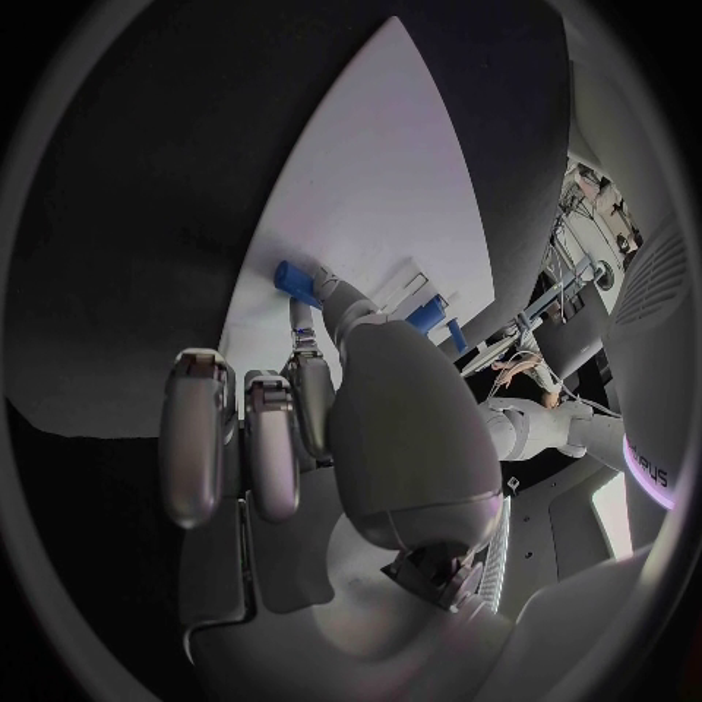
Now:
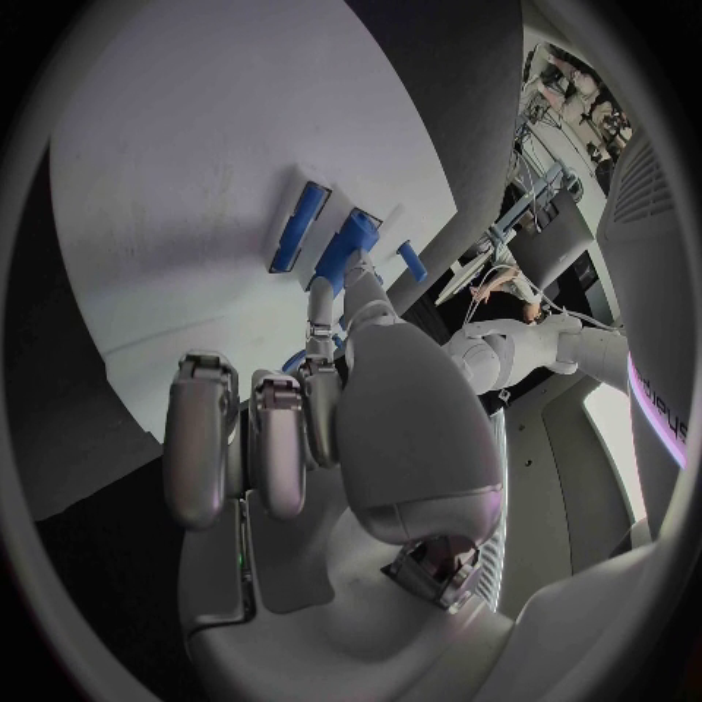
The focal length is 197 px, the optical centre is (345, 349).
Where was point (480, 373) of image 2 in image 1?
[498, 441]
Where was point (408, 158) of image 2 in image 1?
[471, 261]
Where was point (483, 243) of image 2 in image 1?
[510, 327]
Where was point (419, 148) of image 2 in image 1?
[479, 255]
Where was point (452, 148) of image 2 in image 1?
[500, 254]
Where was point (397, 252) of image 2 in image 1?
[446, 325]
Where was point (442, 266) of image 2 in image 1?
[472, 343]
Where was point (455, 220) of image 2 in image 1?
[492, 305]
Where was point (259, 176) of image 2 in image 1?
[393, 255]
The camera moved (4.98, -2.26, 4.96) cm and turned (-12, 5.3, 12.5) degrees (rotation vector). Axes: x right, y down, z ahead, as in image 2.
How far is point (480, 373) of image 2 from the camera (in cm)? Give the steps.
Match in image 1: (498, 441)
Lens distortion: too large to triangulate
Depth by eye ≈ 30.6 cm
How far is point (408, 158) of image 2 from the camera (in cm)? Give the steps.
Match in image 1: (471, 261)
Lens distortion: too large to triangulate
Depth by eye ≈ 12.2 cm
